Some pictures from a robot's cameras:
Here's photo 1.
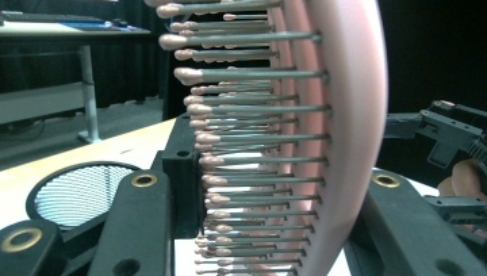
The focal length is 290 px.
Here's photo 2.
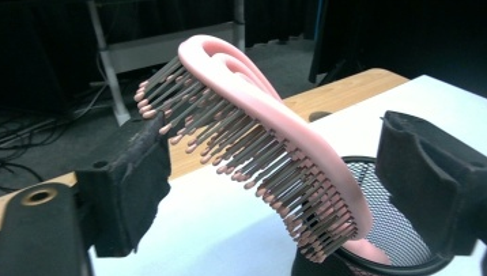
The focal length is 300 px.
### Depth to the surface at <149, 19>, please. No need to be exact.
About 1650 mm.

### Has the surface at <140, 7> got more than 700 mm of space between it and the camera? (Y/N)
Y.

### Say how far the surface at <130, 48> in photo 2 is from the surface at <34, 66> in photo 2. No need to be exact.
About 432 mm.

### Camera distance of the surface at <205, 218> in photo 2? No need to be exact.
About 291 mm.

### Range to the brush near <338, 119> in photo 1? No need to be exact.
About 61 mm.

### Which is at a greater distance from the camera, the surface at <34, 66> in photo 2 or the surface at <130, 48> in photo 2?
The surface at <130, 48> in photo 2.

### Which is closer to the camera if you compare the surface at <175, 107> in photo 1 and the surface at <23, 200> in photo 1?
The surface at <23, 200> in photo 1.

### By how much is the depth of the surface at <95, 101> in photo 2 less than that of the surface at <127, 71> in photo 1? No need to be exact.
511 mm.

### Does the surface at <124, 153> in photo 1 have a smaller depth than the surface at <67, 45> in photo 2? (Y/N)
Y.

